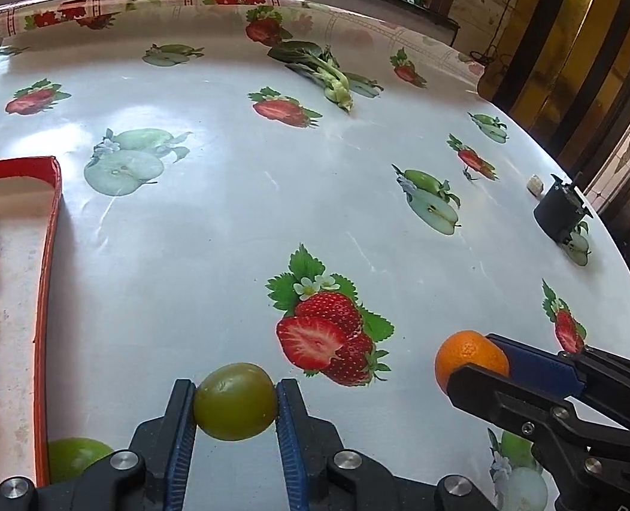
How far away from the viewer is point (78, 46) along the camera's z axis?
39.0cm

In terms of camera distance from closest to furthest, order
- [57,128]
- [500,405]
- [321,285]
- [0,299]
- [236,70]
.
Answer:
[500,405], [0,299], [321,285], [57,128], [236,70]

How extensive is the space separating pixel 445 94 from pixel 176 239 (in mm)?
620

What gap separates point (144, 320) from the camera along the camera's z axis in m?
0.175

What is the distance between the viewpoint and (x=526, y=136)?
1.855 feet

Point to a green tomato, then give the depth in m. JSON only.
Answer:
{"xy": [235, 401], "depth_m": 0.102}

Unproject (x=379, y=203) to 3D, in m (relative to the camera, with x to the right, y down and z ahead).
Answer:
(0.056, -0.044, 0.308)

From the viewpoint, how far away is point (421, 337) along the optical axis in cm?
23.0

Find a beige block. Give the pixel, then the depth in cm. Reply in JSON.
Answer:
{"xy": [536, 184], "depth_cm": 46.6}

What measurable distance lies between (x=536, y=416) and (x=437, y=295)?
0.158 m

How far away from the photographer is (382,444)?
0.571 feet

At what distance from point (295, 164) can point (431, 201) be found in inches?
5.32

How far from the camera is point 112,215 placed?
0.213 metres

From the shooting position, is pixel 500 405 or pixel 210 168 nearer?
pixel 500 405

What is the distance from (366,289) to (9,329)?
214 millimetres

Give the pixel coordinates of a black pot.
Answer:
(562, 208)

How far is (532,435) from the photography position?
0.103m

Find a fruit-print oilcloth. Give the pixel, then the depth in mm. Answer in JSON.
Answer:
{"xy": [205, 214], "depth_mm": 238}

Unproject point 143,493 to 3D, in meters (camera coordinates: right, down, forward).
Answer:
(-0.035, 0.052, 0.061)

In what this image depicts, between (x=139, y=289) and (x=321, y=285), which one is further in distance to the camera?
(x=321, y=285)

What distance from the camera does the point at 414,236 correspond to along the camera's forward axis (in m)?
0.296

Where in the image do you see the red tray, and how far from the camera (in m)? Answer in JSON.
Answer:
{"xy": [47, 286], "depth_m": 0.154}
